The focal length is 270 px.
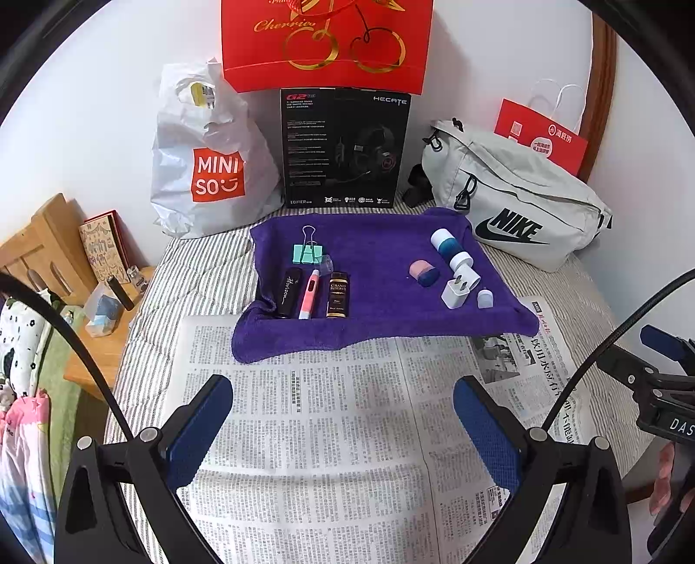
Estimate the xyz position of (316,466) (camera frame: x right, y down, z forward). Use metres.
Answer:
(-0.025, 0.154, 0.214)

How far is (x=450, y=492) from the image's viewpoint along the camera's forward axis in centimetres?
19.3

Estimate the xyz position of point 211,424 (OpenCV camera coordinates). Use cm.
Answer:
(-5.0, 4.7, 8.4)

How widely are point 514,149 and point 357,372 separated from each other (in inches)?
18.12

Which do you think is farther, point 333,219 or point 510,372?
point 333,219

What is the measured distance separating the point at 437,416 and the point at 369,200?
40.0 cm

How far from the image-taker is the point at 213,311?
12.96 inches

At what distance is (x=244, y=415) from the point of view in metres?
0.244

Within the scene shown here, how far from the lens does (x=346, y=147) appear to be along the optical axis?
401 millimetres

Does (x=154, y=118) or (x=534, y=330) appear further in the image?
(x=154, y=118)

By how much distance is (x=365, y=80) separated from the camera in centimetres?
30.0

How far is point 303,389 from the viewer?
0.269 metres

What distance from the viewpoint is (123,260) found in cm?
55.7

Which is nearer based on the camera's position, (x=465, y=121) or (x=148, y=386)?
(x=148, y=386)

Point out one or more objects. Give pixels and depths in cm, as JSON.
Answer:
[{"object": "dark gold-lettered bottle", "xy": [338, 294], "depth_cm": 33.6}, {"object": "striped bed", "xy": [200, 277], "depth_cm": 36.9}, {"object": "black tube", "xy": [289, 292], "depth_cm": 33.4}, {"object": "pink-and-blue case", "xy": [423, 273], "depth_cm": 35.5}, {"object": "white cap", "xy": [461, 260], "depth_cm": 35.9}, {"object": "grey Nike bag", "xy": [516, 203], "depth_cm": 36.7}]

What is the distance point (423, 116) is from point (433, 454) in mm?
576

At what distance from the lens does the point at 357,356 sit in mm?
297

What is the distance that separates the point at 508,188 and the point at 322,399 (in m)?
0.442
